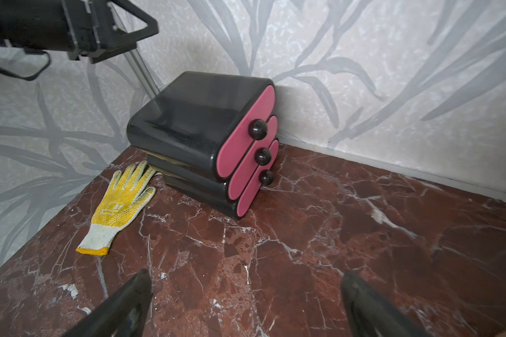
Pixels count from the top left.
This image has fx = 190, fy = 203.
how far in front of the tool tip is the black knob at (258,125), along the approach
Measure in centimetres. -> 22.6 cm
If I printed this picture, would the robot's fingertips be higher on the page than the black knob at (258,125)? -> no
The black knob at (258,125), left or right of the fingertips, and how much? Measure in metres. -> 0.020 m to the right
